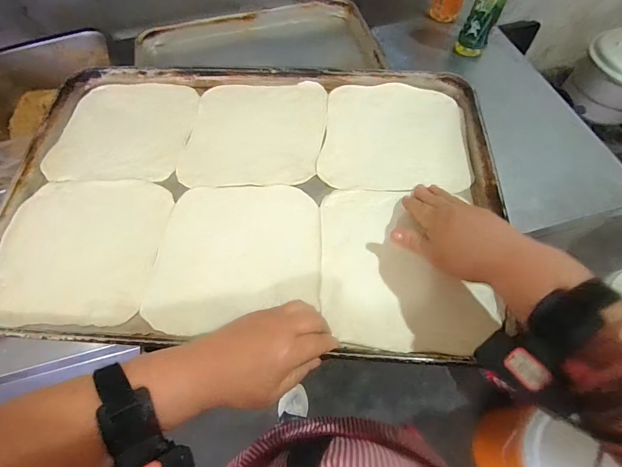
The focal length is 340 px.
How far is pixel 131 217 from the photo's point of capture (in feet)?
1.367

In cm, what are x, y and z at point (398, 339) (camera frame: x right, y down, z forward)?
(9.0, 11.1, 35.8)

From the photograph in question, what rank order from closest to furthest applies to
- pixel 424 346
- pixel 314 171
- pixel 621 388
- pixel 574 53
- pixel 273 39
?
pixel 621 388 < pixel 424 346 < pixel 314 171 < pixel 273 39 < pixel 574 53

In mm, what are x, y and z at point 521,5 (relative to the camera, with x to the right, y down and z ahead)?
(707, -771, 1210)

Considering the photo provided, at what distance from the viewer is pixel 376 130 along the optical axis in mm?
485

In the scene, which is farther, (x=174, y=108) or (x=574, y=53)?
(x=574, y=53)

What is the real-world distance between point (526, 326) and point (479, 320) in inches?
3.32

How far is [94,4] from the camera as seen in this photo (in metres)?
0.753

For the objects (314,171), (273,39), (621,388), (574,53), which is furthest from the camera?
(574,53)

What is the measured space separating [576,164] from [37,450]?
85.5cm

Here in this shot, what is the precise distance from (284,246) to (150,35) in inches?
19.39

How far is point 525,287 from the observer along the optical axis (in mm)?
280

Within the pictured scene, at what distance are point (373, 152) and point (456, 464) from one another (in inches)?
46.03

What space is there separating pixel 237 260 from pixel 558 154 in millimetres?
642

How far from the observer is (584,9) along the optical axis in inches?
52.19

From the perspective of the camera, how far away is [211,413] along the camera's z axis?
45.20 inches

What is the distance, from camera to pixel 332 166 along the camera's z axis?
0.458 metres

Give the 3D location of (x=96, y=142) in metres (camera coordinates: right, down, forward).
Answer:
(-0.306, -0.128, 0.464)

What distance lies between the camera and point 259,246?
1.296ft

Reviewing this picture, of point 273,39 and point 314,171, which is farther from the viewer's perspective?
point 273,39

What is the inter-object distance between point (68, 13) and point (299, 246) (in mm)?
833

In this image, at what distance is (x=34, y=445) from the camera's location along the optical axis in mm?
217

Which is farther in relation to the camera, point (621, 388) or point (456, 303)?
point (456, 303)
